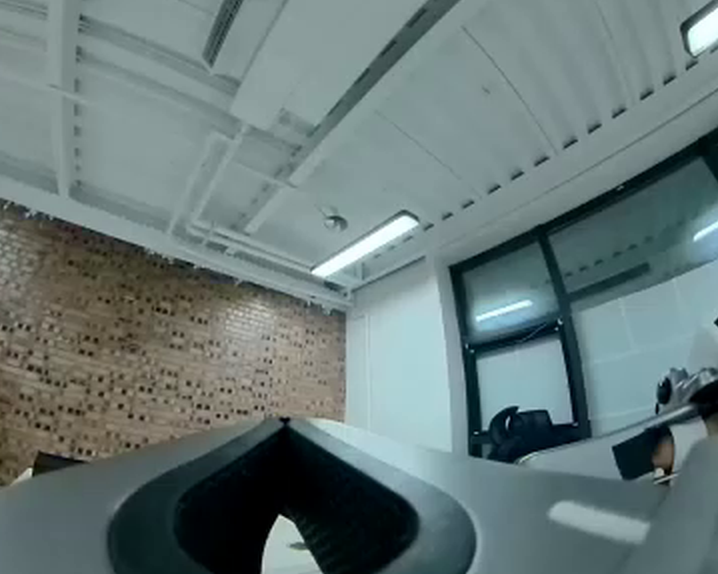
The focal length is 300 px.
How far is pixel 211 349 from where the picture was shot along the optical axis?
2511mm

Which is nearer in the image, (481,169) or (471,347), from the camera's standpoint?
(481,169)

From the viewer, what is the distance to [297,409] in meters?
2.96

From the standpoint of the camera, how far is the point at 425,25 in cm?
131.5

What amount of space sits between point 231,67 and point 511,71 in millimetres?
1622

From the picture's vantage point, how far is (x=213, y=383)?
2.42 m

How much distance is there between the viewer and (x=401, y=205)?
2.70 meters

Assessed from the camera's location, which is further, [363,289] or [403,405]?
[363,289]

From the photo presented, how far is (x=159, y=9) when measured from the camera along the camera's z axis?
987 millimetres

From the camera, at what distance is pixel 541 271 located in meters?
2.59

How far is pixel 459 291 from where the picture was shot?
312.8 cm

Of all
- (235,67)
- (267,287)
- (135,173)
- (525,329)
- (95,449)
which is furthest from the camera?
(267,287)

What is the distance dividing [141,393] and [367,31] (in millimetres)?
2855

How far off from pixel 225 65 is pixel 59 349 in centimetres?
236.0

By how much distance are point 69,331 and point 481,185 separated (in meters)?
3.61

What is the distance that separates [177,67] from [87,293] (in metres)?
1.93

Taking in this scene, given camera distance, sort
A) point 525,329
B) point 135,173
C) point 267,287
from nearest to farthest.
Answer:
1. point 135,173
2. point 525,329
3. point 267,287

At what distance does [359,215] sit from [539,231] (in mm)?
1640

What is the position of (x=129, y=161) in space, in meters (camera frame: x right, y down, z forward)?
(-1.845, -1.070, 1.889)

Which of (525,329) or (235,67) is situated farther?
(525,329)

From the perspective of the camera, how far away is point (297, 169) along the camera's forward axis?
2030 mm

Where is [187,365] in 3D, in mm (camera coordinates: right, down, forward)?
(-1476, 712, 2308)

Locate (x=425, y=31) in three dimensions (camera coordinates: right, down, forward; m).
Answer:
(0.416, -1.304, 1.312)
